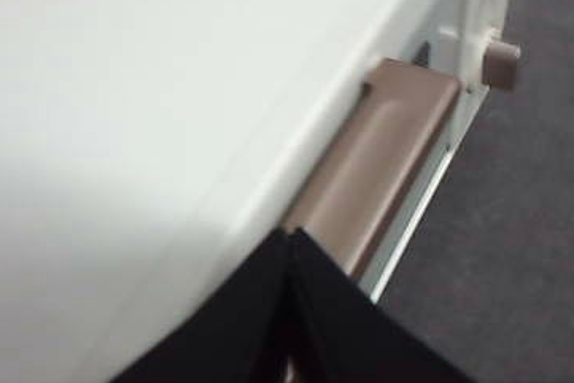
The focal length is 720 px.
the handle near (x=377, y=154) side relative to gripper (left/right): right
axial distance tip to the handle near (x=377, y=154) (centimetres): 8
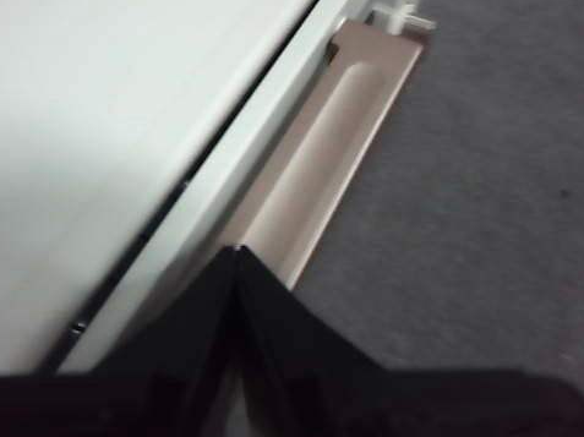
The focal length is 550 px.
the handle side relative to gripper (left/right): right
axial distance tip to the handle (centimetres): 3
